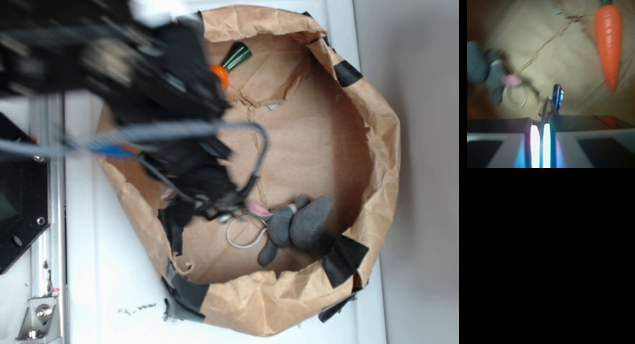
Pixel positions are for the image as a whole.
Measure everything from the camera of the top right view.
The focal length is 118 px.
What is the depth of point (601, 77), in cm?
14.8
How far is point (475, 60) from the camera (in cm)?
13.7
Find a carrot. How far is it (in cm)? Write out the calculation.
Location: (609, 44)
Endpoints: (596, 44), (621, 44)
Size in pixels = 621 - 596 = 25 px
Real size ≈ 2.7 cm
Distance from the camera = focal length · real size / size in pixels = 118 · 2.7 / 25 = 12.7 cm
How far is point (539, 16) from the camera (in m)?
0.160
